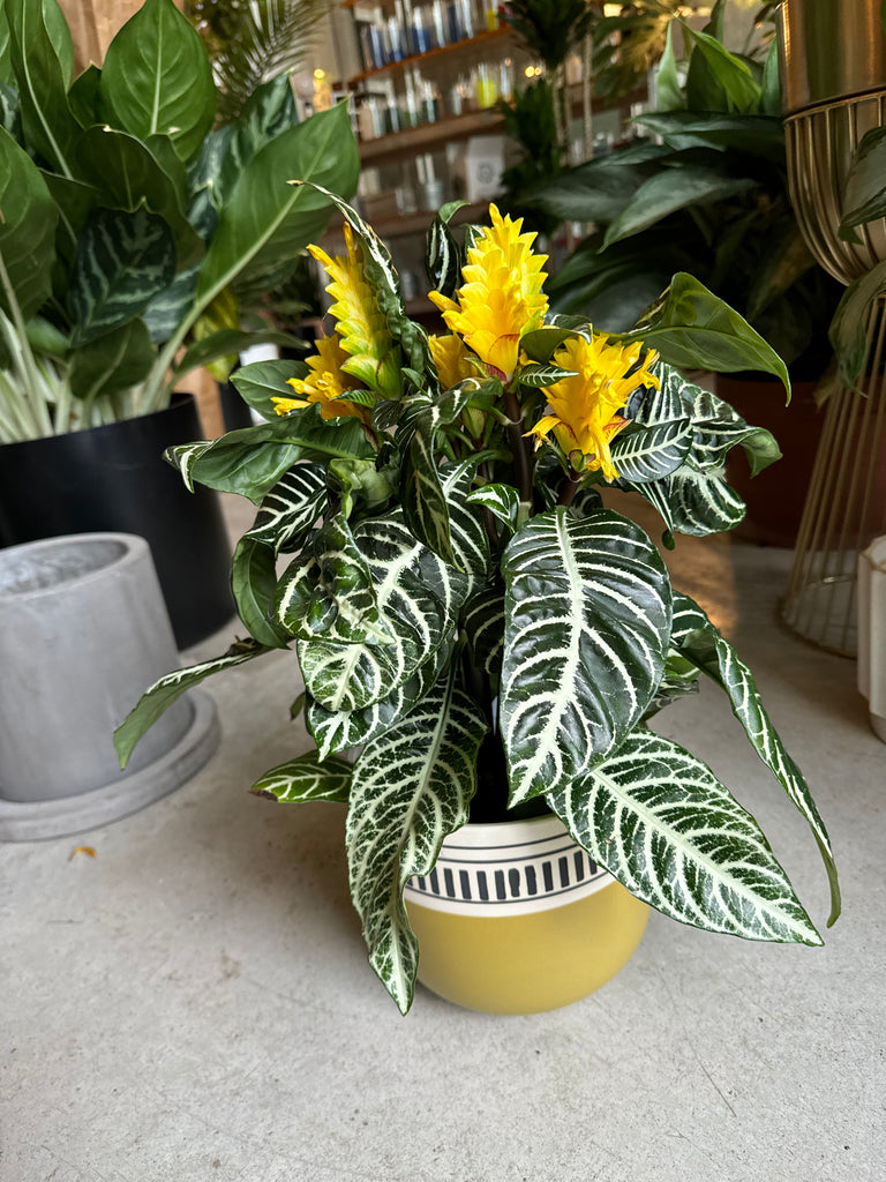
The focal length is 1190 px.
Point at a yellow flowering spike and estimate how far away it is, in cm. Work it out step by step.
Pixel: (360, 322)
Edge pixels: (345, 223), (387, 397)
Apparent span = sqrt((387 - 345)^2 + (397 - 223)^2) = 179 px
Physical span: about 9.4 cm
Distance = focal length * physical span / apparent span = 1190 * 9.4 / 179 = 62.5 cm
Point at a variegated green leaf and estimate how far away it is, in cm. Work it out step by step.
Pixel: (408, 822)
Edge pixels: (381, 980), (451, 675)
Apparent span = sqrt((451 - 381)^2 + (980 - 675)^2) = 313 px
Physical span: about 17.1 cm
Distance = focal length * physical span / apparent span = 1190 * 17.1 / 313 = 65.0 cm
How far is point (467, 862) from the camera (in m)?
0.662
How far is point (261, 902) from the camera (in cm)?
89.4
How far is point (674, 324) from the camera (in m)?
0.589
